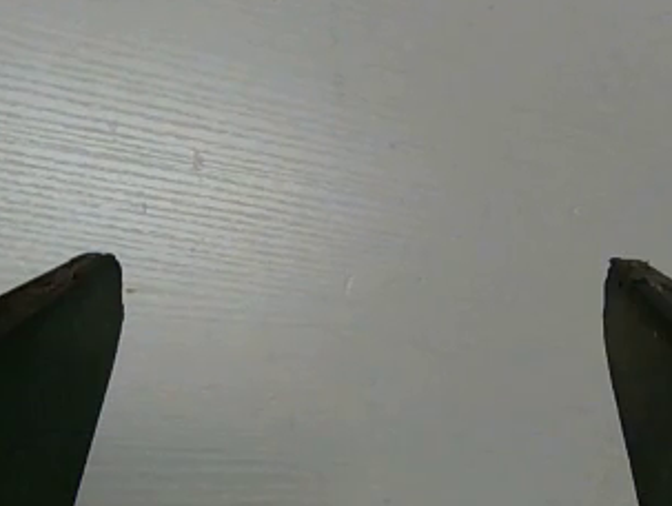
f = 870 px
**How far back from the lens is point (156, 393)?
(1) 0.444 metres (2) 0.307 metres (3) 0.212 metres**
2

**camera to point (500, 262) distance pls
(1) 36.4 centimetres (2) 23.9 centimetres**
1

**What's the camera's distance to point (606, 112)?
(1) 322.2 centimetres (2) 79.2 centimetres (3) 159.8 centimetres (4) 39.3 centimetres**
4

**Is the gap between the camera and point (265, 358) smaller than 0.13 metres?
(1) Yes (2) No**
2

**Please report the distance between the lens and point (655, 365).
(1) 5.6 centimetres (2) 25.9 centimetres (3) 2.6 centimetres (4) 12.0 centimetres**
4

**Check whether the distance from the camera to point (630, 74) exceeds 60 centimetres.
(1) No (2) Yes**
1

